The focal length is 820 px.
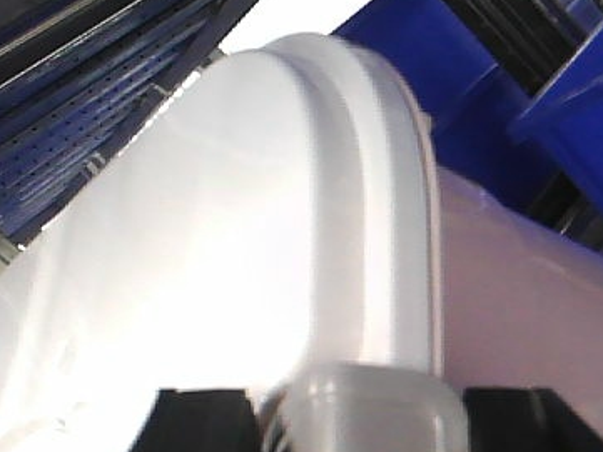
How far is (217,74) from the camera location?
0.611ft

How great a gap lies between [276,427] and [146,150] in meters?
0.114

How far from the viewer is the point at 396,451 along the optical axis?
9.9cm

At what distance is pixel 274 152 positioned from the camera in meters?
0.151

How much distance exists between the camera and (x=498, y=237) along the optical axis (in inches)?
6.85

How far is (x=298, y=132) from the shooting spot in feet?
0.487

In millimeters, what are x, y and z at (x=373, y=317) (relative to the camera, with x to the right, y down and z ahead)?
(11, 14, 125)

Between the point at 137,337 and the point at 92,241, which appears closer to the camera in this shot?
the point at 137,337

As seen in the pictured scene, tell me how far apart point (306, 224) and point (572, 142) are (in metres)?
0.597

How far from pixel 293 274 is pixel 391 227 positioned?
0.018 m

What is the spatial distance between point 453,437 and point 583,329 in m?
0.088

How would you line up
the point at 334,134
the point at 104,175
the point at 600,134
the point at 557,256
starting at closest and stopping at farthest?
the point at 334,134 → the point at 557,256 → the point at 104,175 → the point at 600,134

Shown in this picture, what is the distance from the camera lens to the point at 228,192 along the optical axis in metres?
0.162

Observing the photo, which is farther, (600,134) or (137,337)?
(600,134)

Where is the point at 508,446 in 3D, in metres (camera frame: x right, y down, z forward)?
(0.024, 0.026, 0.097)

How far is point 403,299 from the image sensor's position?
0.415ft

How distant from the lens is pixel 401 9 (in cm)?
100.8

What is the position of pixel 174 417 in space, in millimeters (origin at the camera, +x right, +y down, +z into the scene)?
(-15, 23, 103)

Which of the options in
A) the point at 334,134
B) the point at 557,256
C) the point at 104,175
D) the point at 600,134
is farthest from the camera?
the point at 600,134

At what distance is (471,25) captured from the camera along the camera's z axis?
3.037ft

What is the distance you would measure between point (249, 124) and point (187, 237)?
2.6 cm
